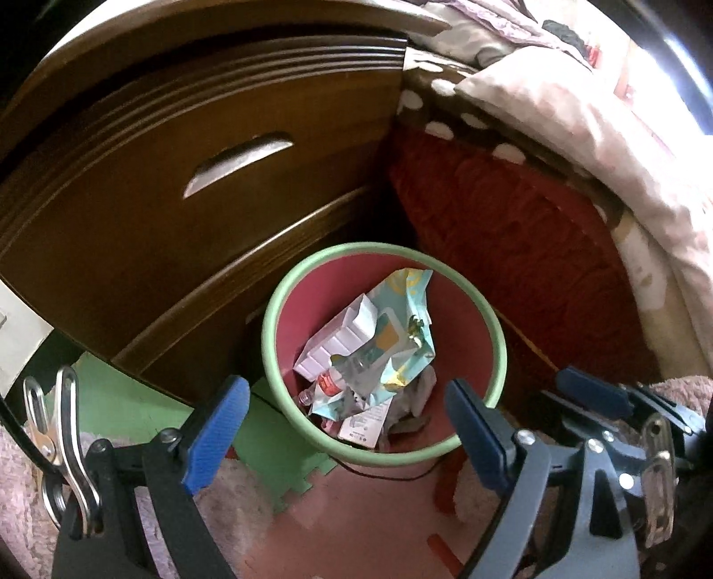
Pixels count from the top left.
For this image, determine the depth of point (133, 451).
around 6.1 cm
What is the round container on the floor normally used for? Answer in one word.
Trash
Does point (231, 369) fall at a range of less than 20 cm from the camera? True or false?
false
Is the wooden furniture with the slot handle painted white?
No, the wooden furniture is dark brown.
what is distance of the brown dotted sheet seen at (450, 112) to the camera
around 21.6 cm
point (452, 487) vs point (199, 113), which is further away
point (452, 487)
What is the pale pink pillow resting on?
The pale pink pillow is resting on the bed.
